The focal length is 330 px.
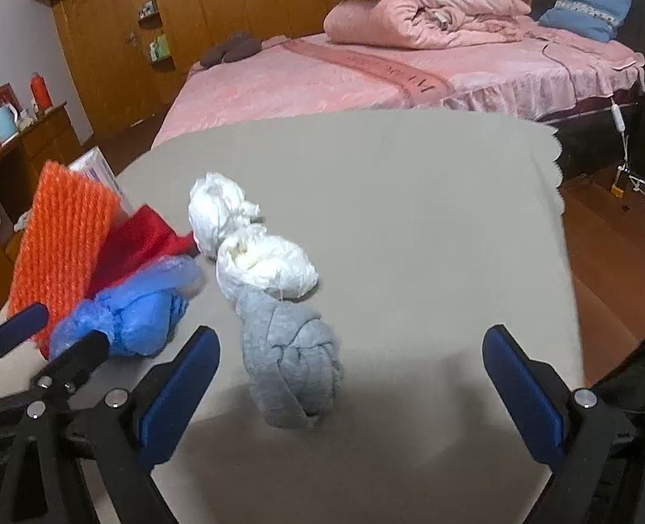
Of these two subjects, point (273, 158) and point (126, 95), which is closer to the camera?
point (273, 158)

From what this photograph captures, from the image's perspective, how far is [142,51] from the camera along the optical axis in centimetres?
254.3

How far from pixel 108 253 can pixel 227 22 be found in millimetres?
3116

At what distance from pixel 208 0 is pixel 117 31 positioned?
1157 mm

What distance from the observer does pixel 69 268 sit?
0.611ft

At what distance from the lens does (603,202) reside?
32.81 inches

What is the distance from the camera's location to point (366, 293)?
192 millimetres

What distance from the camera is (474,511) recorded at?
9.6 centimetres

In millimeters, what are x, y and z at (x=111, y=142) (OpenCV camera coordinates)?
(-2301, -1214, 2849)

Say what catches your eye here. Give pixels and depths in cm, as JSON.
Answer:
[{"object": "knotted grey sock", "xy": [292, 361], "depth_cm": 13.5}]

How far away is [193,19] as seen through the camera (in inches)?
87.43

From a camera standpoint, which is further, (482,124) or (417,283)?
(482,124)

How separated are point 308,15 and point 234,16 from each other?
71.4 cm

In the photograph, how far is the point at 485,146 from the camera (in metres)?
0.28

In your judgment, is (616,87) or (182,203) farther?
(616,87)

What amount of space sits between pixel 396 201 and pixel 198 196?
0.15 m

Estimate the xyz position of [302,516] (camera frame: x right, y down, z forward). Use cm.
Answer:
(-1.2, 11.0, 11.1)

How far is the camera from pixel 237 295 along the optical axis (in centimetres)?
16.5
